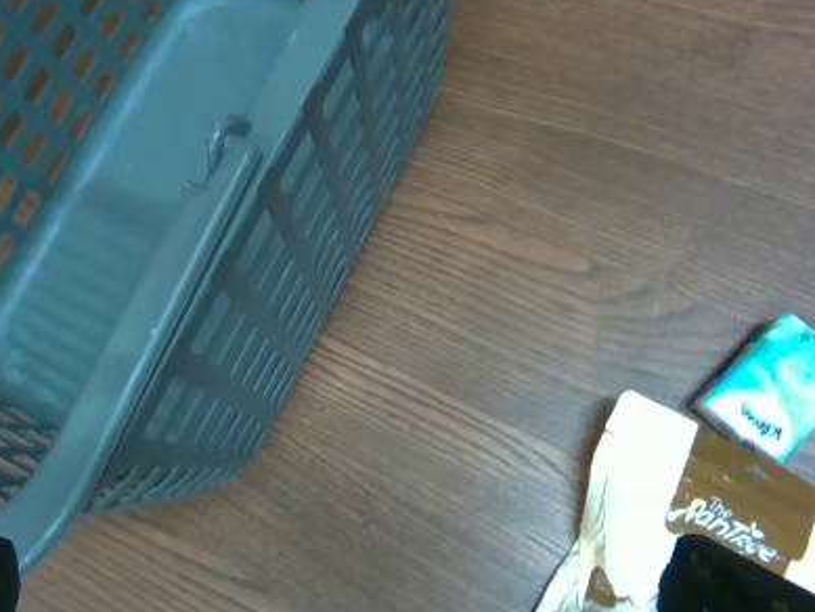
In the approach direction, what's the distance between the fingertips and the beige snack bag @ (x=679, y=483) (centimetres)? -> Around 21.5 centimetres forward.
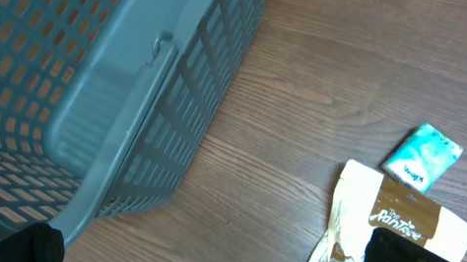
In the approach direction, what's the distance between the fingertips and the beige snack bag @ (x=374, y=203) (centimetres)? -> Around 21.5 centimetres forward.
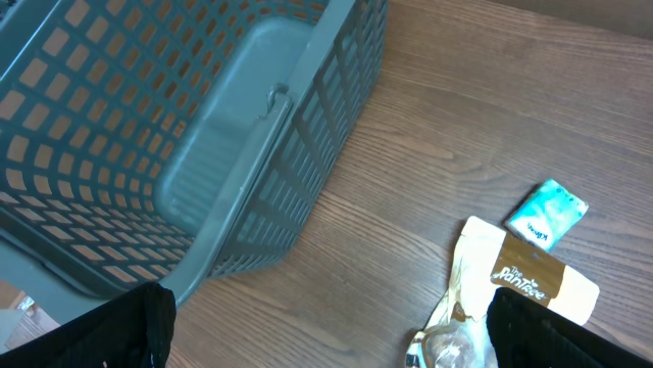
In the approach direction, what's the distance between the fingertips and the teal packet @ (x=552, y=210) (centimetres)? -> Around 25.6 centimetres forward.
